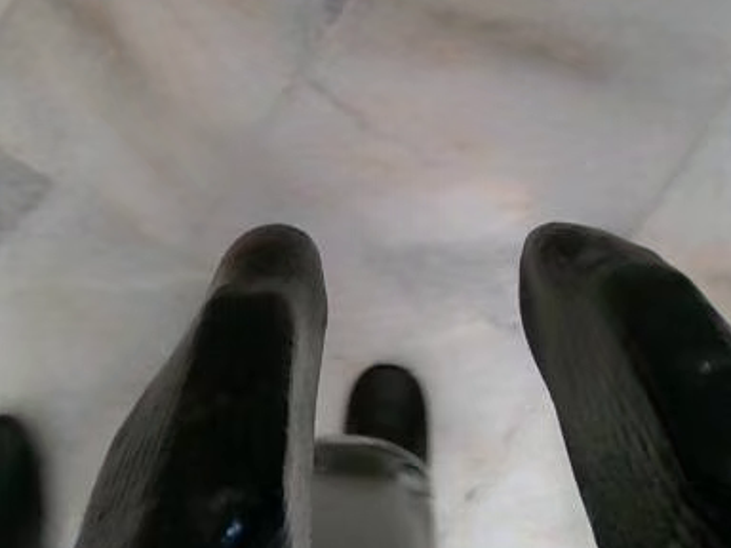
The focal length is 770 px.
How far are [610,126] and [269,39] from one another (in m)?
0.305

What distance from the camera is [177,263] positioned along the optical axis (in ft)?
2.184

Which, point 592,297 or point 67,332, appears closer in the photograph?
point 592,297

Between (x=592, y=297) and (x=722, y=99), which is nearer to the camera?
(x=592, y=297)

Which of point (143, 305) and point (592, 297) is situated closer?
point (592, 297)

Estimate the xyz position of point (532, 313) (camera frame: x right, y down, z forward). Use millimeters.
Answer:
(21, 5, 101)

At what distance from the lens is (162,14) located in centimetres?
68.0

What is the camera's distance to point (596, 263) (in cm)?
8.3

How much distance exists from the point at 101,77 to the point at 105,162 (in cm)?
8.0

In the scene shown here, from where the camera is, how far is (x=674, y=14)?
2.127 ft

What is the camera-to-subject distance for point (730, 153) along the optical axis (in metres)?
0.642

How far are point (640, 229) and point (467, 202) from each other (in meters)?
0.143

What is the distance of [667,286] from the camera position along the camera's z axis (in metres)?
0.074

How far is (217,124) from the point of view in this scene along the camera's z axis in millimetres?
670

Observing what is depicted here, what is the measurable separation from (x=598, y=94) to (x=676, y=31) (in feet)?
0.285

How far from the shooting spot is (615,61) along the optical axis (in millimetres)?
649

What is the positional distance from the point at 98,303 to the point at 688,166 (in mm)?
515

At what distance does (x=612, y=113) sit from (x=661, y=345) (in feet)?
2.051

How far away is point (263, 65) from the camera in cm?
67.0

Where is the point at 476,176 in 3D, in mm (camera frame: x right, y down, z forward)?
(94, -83, 652)

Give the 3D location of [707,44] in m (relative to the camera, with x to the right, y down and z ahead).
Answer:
(0.291, -0.195, 0.646)
